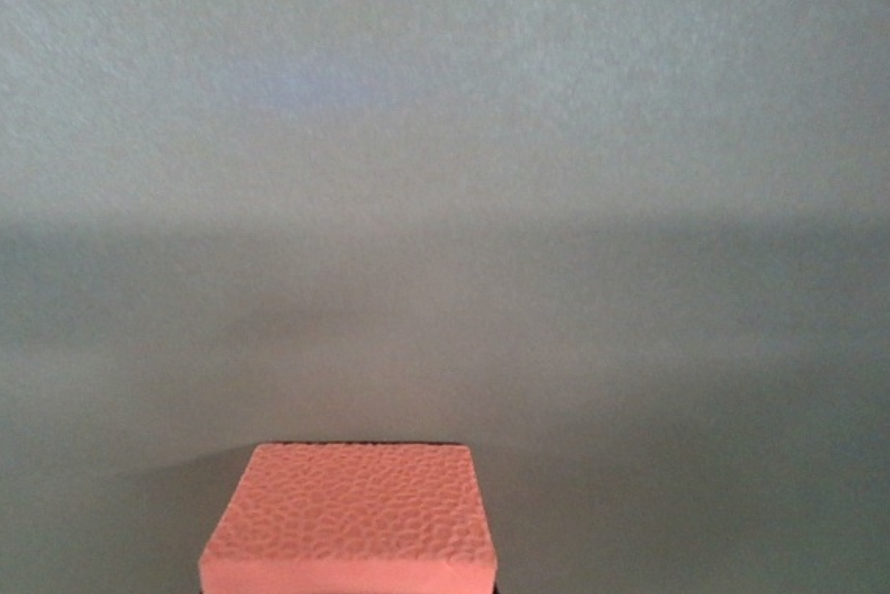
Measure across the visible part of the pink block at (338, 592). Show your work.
Actual span ≈ 5.7 cm
Endpoints: (203, 592), (491, 592)
Span in pixels = 491 - 203 = 288 px
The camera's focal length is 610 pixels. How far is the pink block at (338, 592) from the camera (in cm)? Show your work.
Distance from the camera = focal length · actual span / span in pixels = 610 · 5.7 / 288 = 12.1 cm
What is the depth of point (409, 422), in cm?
17.0
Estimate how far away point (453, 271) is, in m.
0.156
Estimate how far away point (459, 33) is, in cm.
13.8
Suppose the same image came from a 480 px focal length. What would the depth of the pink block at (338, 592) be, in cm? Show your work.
Distance from the camera = focal length · actual span / span in pixels = 480 · 5.7 / 288 = 9.5 cm
